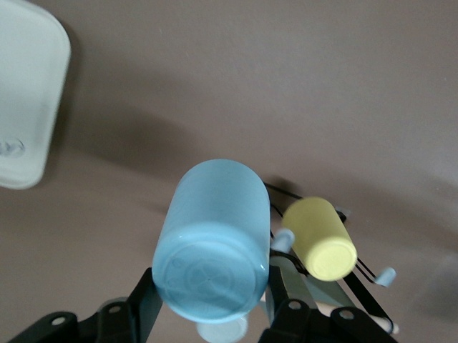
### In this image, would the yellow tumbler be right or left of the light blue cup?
right

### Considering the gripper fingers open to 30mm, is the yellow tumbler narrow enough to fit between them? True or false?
false

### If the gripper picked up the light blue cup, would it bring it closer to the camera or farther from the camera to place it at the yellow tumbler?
farther

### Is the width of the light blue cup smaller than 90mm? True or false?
true

